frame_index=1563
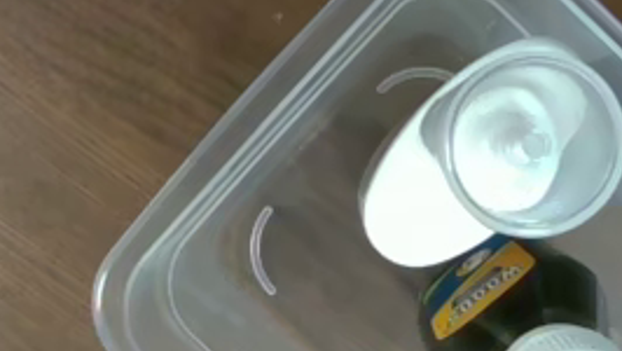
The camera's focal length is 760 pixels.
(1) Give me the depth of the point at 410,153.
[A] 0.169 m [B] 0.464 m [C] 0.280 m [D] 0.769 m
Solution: [A]
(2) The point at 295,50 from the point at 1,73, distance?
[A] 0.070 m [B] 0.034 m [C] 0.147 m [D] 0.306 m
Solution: [C]
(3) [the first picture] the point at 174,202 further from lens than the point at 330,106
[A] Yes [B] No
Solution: [B]
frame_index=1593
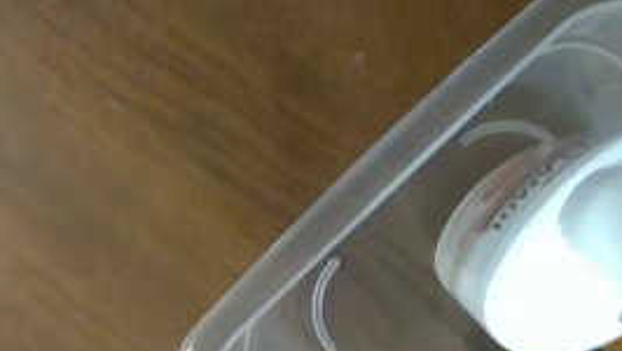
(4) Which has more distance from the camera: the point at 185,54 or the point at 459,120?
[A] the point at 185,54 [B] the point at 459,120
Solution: [A]
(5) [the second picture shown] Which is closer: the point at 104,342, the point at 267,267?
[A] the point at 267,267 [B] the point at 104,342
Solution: [A]
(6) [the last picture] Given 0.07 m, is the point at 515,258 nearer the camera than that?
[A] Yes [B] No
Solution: [B]
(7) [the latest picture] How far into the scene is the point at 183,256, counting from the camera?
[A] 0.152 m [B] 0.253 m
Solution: [B]
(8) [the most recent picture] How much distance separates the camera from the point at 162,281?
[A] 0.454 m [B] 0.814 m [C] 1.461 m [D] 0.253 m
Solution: [D]
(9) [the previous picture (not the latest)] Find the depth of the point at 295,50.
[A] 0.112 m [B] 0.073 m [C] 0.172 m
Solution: [C]
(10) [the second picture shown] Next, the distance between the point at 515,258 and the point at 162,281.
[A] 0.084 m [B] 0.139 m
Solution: [B]
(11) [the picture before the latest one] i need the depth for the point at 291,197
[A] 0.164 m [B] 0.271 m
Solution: [B]
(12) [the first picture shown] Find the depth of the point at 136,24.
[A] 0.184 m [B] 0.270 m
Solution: [B]
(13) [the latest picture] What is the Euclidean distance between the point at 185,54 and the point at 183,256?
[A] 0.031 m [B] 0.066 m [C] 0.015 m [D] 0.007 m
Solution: [B]
